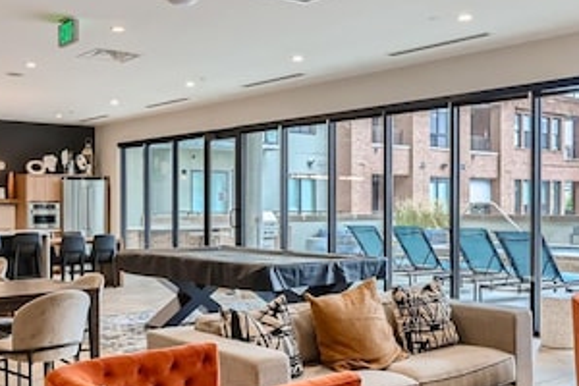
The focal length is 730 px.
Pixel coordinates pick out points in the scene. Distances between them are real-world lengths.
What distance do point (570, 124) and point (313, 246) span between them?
3.95 m

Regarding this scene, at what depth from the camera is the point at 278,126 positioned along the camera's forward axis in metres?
10.4

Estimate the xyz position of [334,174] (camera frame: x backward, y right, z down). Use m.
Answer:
(-9.77, 0.59, -0.24)

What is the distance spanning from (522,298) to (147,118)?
737 centimetres

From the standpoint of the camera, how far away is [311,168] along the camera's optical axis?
1010cm

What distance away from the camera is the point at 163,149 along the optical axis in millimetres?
12837

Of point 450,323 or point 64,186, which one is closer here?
point 450,323

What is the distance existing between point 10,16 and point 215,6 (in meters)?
1.80

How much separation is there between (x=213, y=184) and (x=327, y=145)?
100 inches

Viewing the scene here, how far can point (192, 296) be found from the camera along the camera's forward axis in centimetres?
713

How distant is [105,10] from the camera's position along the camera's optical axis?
6081 millimetres

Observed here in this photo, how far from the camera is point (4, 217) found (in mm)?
13254

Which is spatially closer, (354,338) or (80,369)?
(80,369)

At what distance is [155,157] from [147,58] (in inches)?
203

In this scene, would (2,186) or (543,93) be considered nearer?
(543,93)

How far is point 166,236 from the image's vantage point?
1285cm

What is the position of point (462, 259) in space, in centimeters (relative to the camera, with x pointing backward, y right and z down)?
(-828, 192, 75)

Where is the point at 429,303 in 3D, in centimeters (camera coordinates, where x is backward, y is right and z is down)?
(-449, 85, 68)

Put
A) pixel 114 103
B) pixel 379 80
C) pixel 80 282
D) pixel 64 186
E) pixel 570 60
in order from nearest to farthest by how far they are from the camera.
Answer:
pixel 80 282
pixel 570 60
pixel 379 80
pixel 114 103
pixel 64 186

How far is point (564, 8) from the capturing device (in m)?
6.25

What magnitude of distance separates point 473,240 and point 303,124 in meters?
3.01

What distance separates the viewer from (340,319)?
399cm

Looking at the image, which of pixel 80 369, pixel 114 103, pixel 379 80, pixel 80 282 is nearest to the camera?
pixel 80 369
